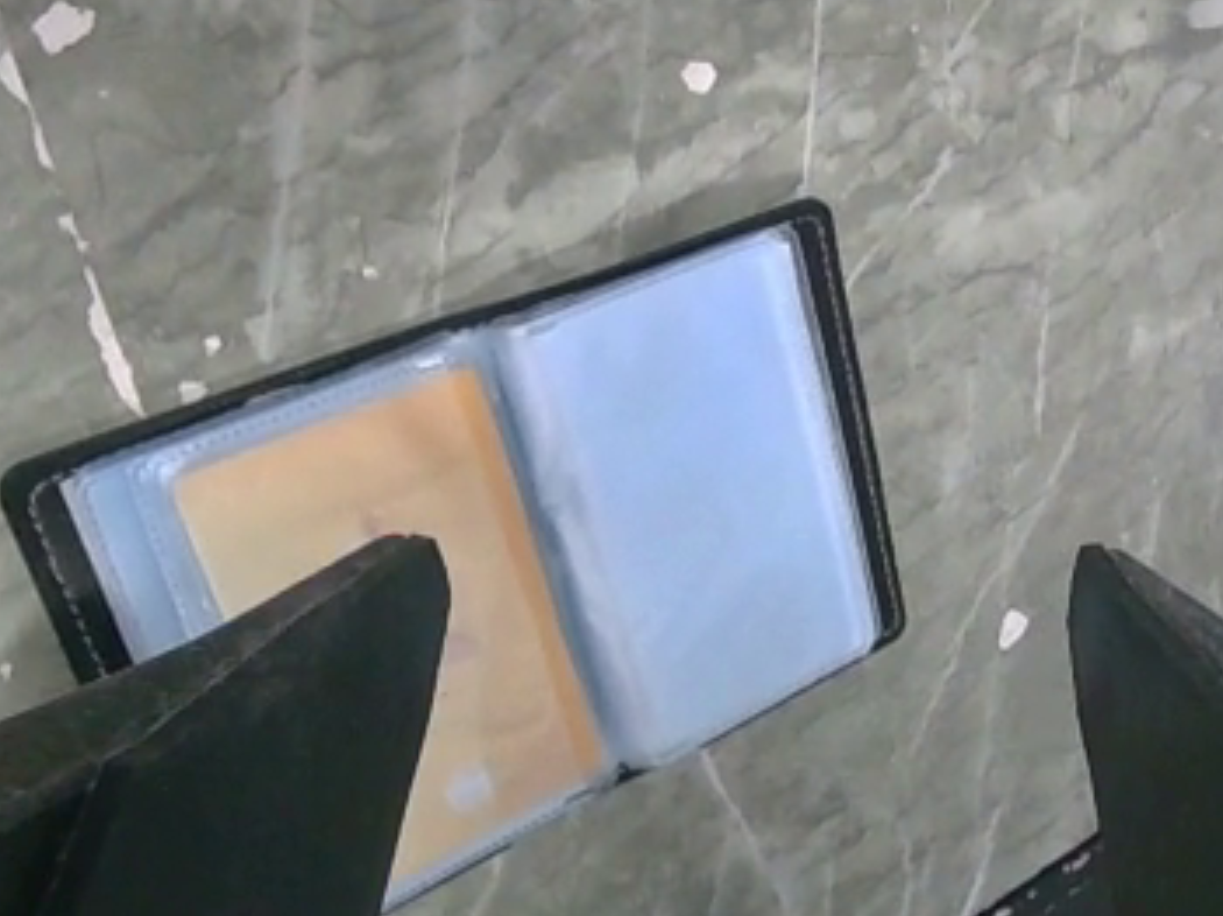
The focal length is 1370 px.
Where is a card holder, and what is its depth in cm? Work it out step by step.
Location: (627, 449)
Opposite edges: (408, 334), (572, 799)
Size in the image = sqrt((572 - 408)^2 + (799 - 334)^2) = 493 px
True size ≈ 9.6 cm
Depth = focal length * true size / size in the image = 1370 * 9.6 / 493 = 26.7 cm
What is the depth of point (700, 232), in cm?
27.7
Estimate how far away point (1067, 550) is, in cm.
35.3
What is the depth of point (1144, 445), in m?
0.363
